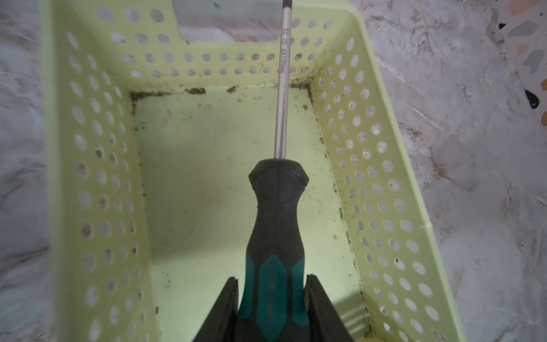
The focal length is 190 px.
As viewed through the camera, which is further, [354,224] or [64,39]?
[354,224]

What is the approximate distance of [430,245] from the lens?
12.9 cm

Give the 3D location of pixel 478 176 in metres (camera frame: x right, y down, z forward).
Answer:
(0.300, -0.001, 0.277)

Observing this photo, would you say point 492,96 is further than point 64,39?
Yes

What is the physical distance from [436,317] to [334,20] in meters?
0.223

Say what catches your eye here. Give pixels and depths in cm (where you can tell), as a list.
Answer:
- bin (97, 177): 11.7 cm
- screwdriver (276, 225)

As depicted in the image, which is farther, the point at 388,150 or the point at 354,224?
the point at 354,224

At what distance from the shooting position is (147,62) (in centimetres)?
15.4

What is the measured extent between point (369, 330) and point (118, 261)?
22.5 centimetres

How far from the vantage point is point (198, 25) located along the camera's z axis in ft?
0.462

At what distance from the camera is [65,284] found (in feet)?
0.277

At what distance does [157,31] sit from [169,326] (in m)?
0.203

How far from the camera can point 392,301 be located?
0.537 feet

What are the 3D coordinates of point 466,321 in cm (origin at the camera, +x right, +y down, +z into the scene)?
(22.9, 15.8, 22.3)

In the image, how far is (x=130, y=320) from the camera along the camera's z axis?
121 millimetres

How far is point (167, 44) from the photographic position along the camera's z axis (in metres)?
0.146

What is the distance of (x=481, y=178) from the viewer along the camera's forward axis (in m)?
0.278

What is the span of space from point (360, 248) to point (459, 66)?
34.8 centimetres
